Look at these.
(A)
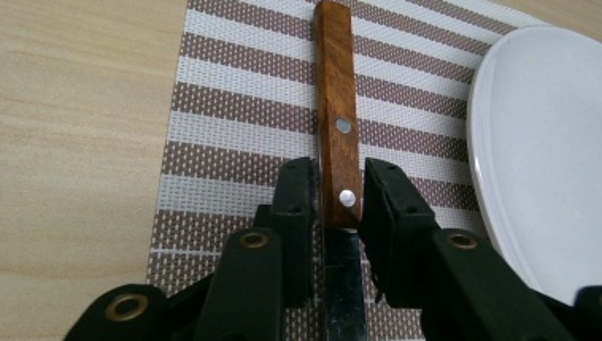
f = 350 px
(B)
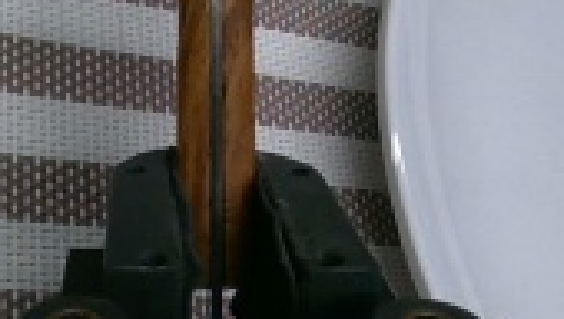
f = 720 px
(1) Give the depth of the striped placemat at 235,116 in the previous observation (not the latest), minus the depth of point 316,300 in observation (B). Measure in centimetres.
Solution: 4.5
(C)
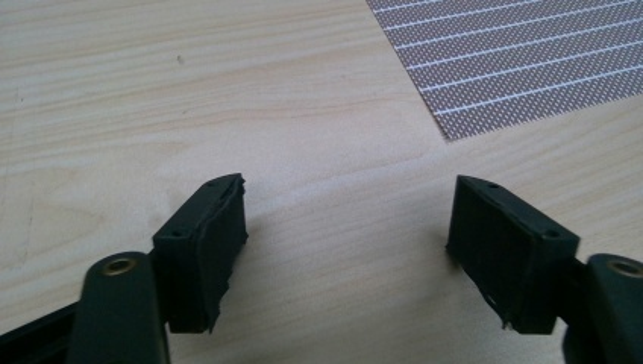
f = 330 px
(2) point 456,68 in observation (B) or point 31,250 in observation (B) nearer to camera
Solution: point 31,250 in observation (B)
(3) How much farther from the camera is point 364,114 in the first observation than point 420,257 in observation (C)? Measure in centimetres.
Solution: 4.0
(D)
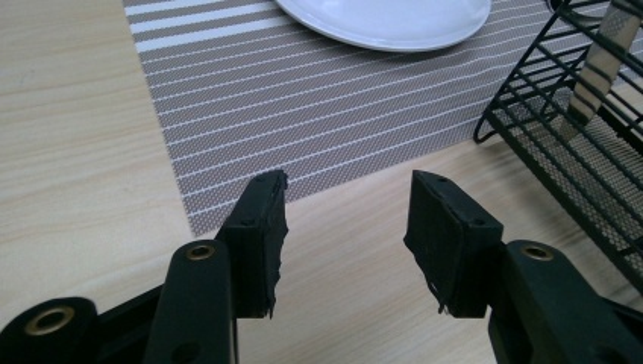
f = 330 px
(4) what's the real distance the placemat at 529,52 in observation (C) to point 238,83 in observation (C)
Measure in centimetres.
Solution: 12.6
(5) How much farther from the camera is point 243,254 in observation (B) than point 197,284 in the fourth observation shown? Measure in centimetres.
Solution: 3.4
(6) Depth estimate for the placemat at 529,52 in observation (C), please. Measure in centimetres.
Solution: 14.2
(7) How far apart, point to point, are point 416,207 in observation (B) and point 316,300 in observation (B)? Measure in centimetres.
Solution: 5.7
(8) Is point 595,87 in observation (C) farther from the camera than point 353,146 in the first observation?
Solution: Yes.
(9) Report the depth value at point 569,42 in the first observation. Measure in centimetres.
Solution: 18.9
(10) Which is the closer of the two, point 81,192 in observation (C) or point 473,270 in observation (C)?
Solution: point 473,270 in observation (C)
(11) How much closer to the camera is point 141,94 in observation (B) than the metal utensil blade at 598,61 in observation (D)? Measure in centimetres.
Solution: 3.9
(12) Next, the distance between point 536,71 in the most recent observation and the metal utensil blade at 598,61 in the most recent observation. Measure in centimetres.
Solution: 10.6
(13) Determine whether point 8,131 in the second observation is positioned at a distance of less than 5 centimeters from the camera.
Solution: No.
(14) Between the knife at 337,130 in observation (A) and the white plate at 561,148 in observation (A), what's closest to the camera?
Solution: knife
